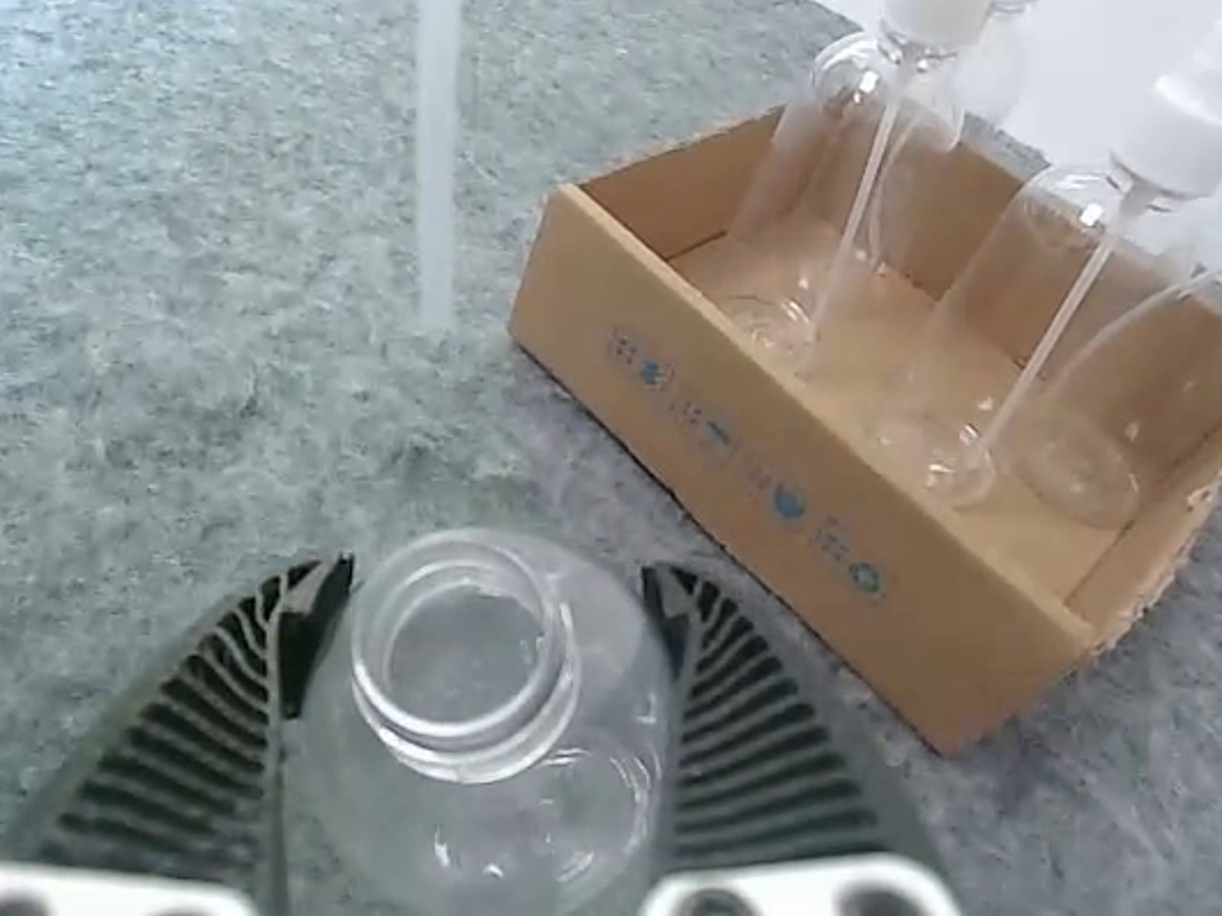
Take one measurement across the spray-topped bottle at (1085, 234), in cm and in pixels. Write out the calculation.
Actual size ≈ 3.7 cm
Edges: (1029, 183), (1150, 293)
Apparent size = √((1150 − 1029)² + (293 − 183)²) = 164 px
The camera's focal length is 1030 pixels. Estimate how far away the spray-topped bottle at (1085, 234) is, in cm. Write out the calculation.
Depth = focal length × actual size ÷ apparent size = 1030 × 3.7 ÷ 164 = 23.2 cm
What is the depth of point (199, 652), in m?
0.10
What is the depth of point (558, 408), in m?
0.28
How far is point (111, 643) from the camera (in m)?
0.21
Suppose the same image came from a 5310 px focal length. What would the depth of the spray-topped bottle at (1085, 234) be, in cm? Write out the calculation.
Depth = focal length × actual size ÷ apparent size = 5310 × 3.7 ÷ 164 = 119.8 cm
